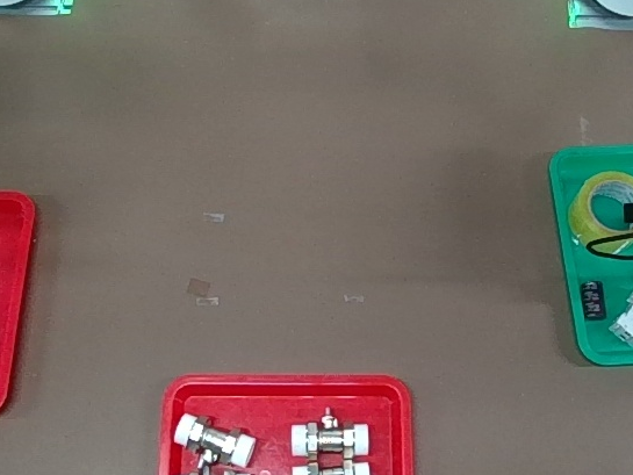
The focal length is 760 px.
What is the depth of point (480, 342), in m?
1.08
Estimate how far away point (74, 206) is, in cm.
115.2
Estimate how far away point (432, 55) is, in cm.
123.7
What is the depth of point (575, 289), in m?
1.08
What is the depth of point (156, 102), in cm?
121.2
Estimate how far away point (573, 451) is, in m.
1.03
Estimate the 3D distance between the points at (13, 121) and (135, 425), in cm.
52.8
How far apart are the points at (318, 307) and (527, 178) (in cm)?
38.3
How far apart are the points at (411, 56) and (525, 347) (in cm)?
50.7
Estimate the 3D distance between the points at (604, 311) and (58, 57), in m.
0.94
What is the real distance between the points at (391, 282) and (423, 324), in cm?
7.6
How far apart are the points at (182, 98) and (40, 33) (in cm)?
27.3
